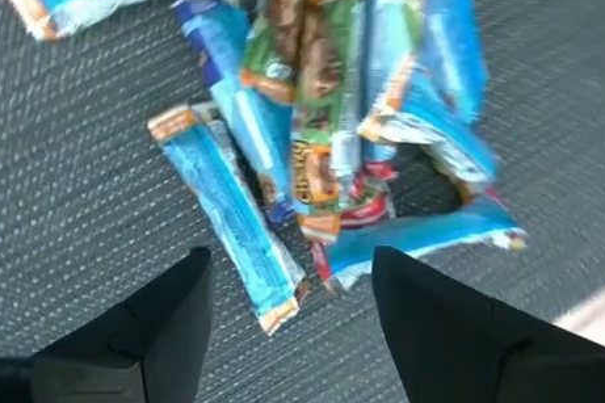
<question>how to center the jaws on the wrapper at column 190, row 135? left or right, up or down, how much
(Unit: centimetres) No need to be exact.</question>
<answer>left: 5, then up: 1</answer>
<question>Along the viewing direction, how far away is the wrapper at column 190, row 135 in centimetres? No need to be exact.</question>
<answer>23</answer>
